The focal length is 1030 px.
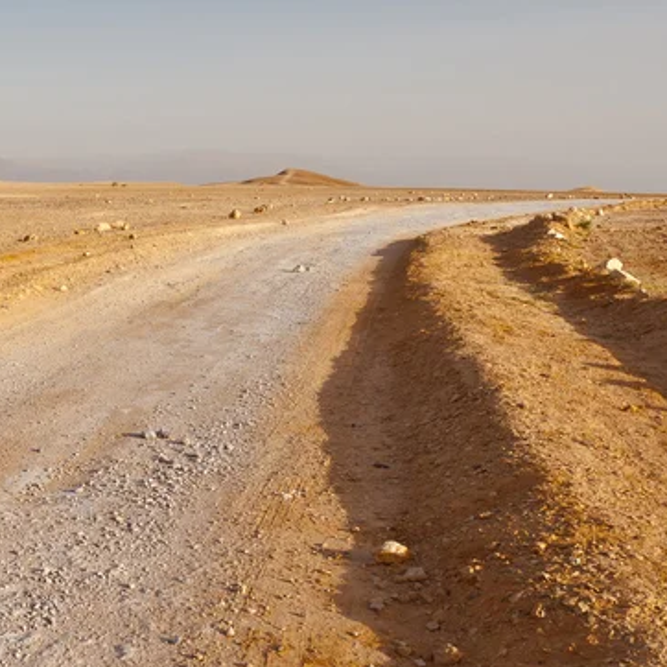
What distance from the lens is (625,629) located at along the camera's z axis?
483cm

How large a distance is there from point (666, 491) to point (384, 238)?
58.9 feet

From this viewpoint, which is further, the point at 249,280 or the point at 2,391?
the point at 249,280

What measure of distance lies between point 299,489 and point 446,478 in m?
1.04

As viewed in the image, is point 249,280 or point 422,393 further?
point 249,280

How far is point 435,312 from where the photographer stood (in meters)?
12.9

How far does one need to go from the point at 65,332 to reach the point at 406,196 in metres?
37.3

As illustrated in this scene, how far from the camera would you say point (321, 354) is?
11.6 metres

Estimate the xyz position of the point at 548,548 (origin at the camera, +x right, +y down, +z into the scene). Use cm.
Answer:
(118, 119, 579)

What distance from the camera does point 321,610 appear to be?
5409 mm

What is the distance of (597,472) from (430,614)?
6.97 ft

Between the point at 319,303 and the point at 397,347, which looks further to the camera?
the point at 319,303

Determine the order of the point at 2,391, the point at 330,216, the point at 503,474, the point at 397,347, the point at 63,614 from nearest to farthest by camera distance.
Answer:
the point at 63,614 → the point at 503,474 → the point at 2,391 → the point at 397,347 → the point at 330,216

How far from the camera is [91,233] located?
2458 centimetres

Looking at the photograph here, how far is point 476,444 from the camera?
775cm

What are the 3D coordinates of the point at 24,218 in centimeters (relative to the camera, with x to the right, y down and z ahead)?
(-933, -349, 3061)

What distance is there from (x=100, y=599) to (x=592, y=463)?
3.61 metres

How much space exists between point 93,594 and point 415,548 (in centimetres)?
197

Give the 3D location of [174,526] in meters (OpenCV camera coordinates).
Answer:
(-1.00, 1.21, 6.40)

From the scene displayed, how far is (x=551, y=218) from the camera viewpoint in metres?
27.0

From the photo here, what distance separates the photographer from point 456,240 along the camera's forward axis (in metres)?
22.9

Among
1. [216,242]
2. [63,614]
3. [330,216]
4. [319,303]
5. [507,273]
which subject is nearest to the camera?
[63,614]

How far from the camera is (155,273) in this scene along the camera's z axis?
56.9 feet
